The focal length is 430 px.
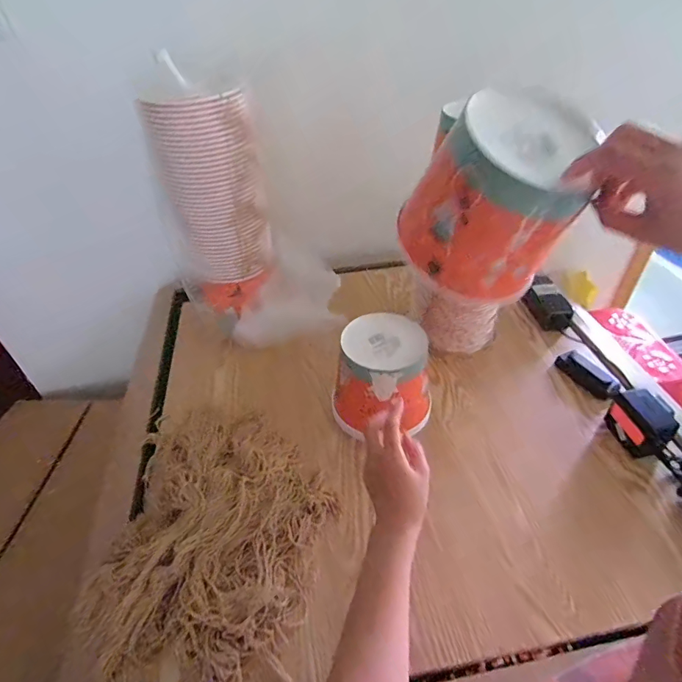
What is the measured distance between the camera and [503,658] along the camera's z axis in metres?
0.49

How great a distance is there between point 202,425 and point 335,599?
33.0cm

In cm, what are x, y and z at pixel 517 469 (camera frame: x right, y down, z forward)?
(26.4, 19.3, 64.5)

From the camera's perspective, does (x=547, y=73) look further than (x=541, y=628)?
Yes

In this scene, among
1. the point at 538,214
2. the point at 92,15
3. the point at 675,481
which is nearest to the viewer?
the point at 538,214

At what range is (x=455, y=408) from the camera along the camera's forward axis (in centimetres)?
73.4

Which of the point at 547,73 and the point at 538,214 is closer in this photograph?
the point at 538,214

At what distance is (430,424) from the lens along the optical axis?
2.300ft

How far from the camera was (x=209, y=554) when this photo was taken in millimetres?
508

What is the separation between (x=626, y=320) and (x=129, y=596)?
4.122 feet

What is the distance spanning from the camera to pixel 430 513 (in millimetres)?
588

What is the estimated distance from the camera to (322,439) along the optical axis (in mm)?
692

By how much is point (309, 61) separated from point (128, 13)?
0.31 meters

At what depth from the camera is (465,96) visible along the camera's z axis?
2.335 ft

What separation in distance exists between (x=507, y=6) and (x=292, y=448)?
2.330 feet

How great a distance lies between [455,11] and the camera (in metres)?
0.65

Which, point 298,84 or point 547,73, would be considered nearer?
point 547,73

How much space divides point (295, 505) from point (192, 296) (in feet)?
1.57

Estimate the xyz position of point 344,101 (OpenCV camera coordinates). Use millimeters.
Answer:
(6, -449, 806)

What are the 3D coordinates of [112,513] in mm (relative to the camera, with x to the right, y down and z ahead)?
(-388, 292, 731)

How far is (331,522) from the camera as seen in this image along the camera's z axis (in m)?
0.59

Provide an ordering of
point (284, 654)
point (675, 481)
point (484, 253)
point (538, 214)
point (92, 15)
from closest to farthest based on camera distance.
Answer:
point (538, 214) < point (484, 253) < point (284, 654) < point (675, 481) < point (92, 15)

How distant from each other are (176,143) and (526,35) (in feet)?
1.75
